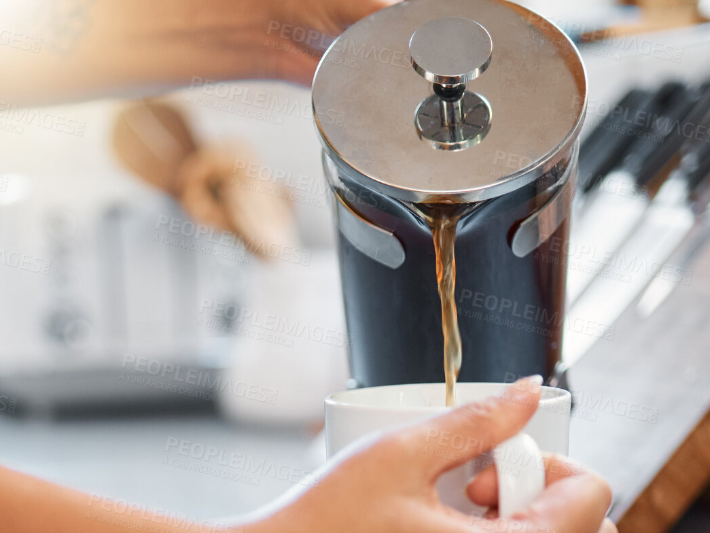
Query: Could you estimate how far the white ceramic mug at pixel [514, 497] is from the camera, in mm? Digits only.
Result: 584
